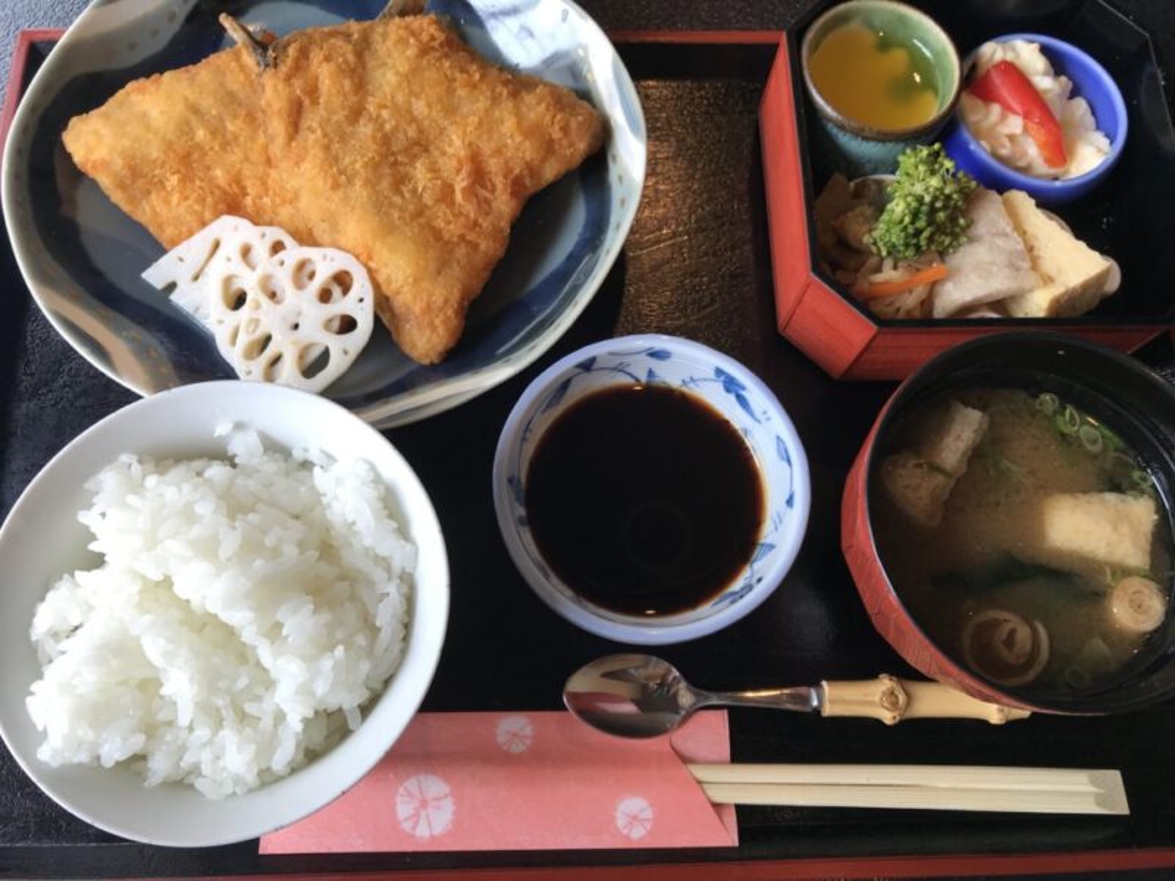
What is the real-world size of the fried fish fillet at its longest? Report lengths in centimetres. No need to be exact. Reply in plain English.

The object referred to as the fried fish fillet is roughly 15 centimetres long.

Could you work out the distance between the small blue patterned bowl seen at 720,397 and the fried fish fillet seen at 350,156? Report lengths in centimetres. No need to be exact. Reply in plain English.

The distance separating the small blue patterned bowl seen at 720,397 and the fried fish fillet seen at 350,156 is roughly 13 centimetres.

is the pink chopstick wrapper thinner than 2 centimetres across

No.

